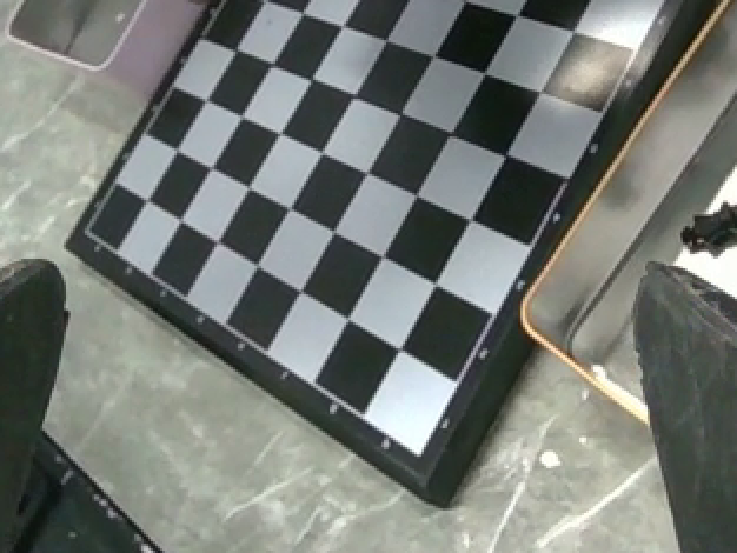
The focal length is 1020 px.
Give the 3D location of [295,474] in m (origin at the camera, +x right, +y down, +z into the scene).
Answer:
(-0.033, 0.087, 0.472)

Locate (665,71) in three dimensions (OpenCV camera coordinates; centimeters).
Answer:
(12.6, -8.7, 42.4)

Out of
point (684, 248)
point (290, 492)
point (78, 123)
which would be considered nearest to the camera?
point (684, 248)

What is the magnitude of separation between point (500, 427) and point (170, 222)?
0.706ft

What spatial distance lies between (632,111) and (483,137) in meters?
0.067

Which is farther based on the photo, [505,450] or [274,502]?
[274,502]

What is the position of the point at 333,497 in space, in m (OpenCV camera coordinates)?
(-0.015, 0.095, 0.457)

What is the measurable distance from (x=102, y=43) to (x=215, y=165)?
0.167m

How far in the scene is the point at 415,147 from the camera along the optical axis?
18.53 inches

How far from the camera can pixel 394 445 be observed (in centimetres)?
42.9

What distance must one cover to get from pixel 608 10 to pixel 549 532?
0.220 meters

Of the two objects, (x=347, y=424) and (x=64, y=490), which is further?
(x=64, y=490)

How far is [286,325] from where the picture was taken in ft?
1.570

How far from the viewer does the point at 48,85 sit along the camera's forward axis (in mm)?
671

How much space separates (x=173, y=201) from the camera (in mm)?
545

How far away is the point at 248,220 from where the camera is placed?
0.512 metres

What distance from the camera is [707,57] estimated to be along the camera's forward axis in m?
0.402

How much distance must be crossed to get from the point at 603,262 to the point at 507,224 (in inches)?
1.79

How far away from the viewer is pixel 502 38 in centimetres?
46.4

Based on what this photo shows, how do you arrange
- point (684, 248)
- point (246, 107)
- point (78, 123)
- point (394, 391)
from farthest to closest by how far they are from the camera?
point (78, 123) > point (246, 107) > point (394, 391) > point (684, 248)

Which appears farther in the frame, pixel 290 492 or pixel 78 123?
pixel 78 123

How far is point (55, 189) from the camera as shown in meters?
0.629

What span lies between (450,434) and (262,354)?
107 mm
